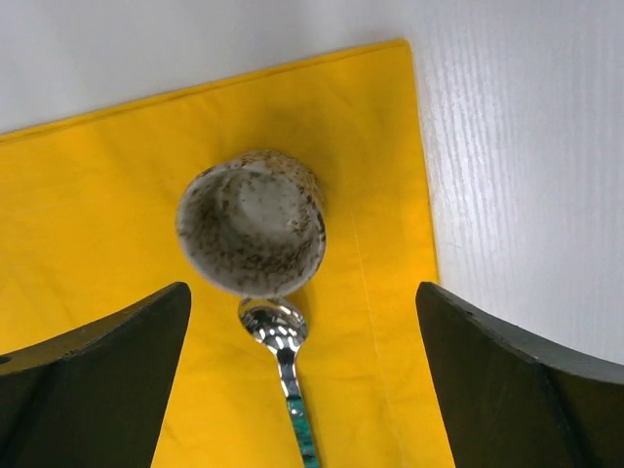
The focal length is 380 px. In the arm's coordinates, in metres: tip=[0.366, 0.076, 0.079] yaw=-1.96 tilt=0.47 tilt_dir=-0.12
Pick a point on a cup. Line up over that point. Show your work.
Cup: pixel (250, 226)
Where the gripper would land: (312, 251)
Offset right in the image ≈ -0.040 m
Offset up in the image ≈ -0.003 m
Image right, in the arm's axes = (cos(yaw), sin(yaw)) = (cos(-1.96), sin(-1.96)) = (-0.379, -0.925)
Image up, in the arm's axes = (-sin(yaw), cos(yaw)) = (0.925, -0.379)
Move = offset right × image right + offset up × image up = -0.040 × (-0.379, -0.925) + (-0.003) × (0.925, -0.379) = (0.012, 0.038) m
Goal = tip + move = (0.366, 0.076) + (0.012, 0.038) = (0.378, 0.114) m
Length of the move = √(0.012² + 0.038²) = 0.040 m
Lined up before the move (within 0.02 m)? 0.040 ≥ 0.02, so no
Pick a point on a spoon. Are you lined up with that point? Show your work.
Spoon: pixel (271, 321)
Where the gripper would land: (312, 251)
Offset right in the image ≈ -0.026 m
Offset up in the image ≈ -0.057 m
Image right, in the arm's axes = (cos(yaw), sin(yaw)) = (cos(-1.96), sin(-1.96)) = (-0.379, -0.925)
Image up, in the arm's axes = (-sin(yaw), cos(yaw)) = (0.925, -0.379)
Move = offset right × image right + offset up × image up = -0.026 × (-0.379, -0.925) + (-0.057) × (0.925, -0.379) = (-0.043, 0.046) m
Goal = tip + move = (0.366, 0.076) + (-0.043, 0.046) = (0.323, 0.122) m
Length of the move = √((-0.043)² + 0.046²) = 0.063 m
Lined up (within 0.02 m)? 0.063 ≥ 0.02, so no
